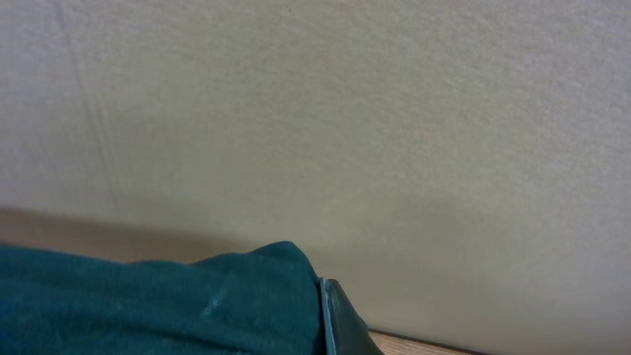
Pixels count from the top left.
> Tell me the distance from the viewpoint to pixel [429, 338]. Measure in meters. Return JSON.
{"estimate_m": 0.339}
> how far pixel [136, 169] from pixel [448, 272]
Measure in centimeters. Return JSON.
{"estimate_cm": 24.1}
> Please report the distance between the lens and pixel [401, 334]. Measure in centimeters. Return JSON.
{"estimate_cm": 34.1}
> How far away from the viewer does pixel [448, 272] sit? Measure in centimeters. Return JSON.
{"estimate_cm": 25.2}
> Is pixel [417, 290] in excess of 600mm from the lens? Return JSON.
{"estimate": false}
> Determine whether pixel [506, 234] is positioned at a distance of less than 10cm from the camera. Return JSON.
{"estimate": false}
